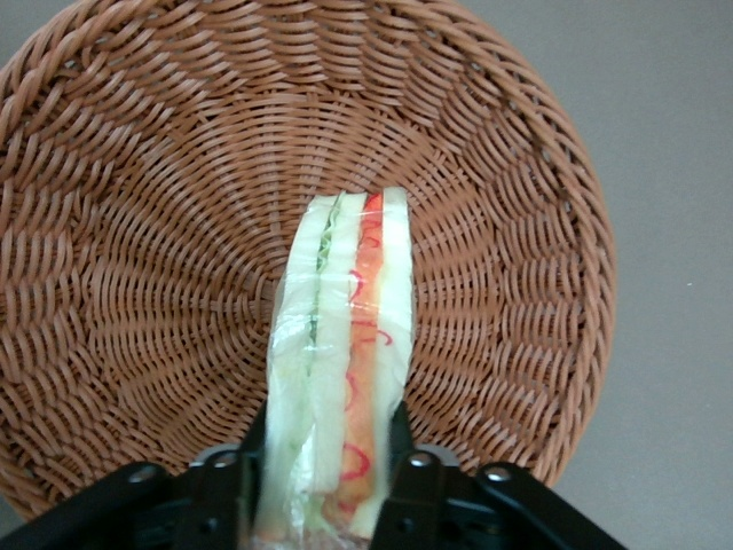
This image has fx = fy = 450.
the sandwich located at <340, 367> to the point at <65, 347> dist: 0.165 meters.
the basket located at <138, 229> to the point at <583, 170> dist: 0.214 meters.
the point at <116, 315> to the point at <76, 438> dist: 0.061 meters.
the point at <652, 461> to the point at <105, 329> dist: 0.322 meters.
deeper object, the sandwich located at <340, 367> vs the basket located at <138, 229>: The basket.
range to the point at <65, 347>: 0.223 meters.
